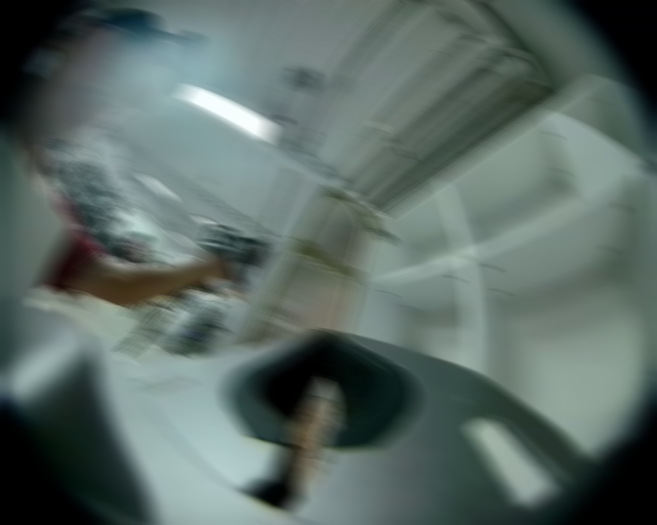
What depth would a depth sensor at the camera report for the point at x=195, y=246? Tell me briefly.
Roughly 4441 millimeters from the viewpoint.
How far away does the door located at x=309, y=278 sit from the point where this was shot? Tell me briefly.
That's 381 millimeters.
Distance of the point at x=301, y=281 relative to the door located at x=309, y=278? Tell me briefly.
~23 millimeters
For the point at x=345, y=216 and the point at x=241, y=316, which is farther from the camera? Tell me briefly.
Farther: the point at x=345, y=216
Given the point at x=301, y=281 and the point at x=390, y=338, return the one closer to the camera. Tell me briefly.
The point at x=301, y=281.
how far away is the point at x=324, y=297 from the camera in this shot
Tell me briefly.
Around 381 millimeters.
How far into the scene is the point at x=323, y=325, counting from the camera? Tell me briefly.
That's 354 millimeters.
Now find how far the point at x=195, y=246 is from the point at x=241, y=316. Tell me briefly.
My estimate is 6167 millimeters.
